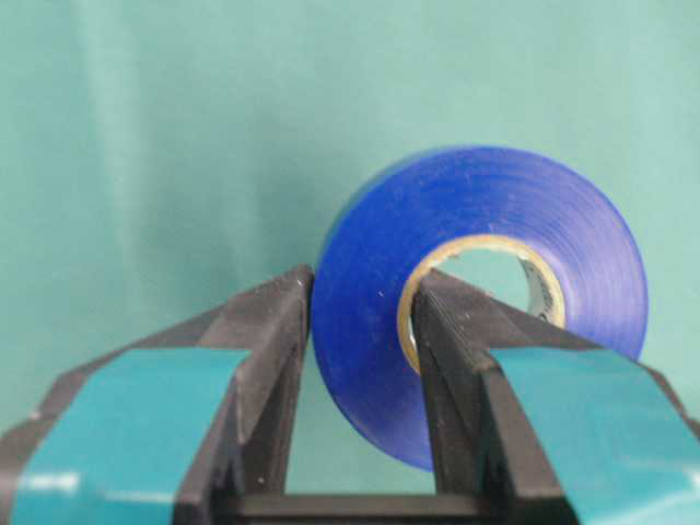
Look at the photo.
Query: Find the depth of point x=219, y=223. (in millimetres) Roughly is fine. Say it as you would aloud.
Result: Two hundred sixteen millimetres
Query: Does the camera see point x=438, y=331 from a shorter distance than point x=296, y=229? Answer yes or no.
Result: Yes
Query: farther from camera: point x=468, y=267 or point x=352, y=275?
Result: Point x=468, y=267
